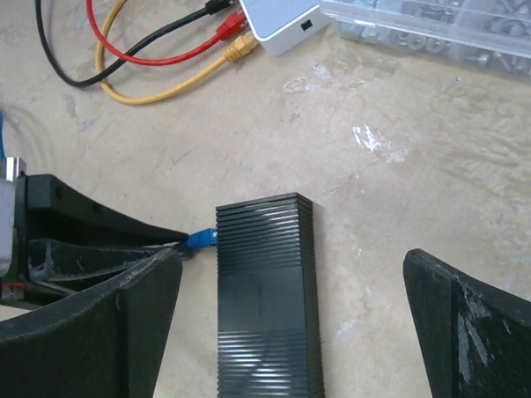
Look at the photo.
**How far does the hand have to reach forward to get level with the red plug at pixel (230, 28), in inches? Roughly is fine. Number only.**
11

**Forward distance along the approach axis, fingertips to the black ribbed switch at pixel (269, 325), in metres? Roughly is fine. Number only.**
0.04

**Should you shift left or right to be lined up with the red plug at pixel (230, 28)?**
left

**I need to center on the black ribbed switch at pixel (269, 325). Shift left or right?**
left

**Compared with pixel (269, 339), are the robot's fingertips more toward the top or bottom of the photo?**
top

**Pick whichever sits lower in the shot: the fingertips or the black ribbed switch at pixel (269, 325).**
the black ribbed switch at pixel (269, 325)

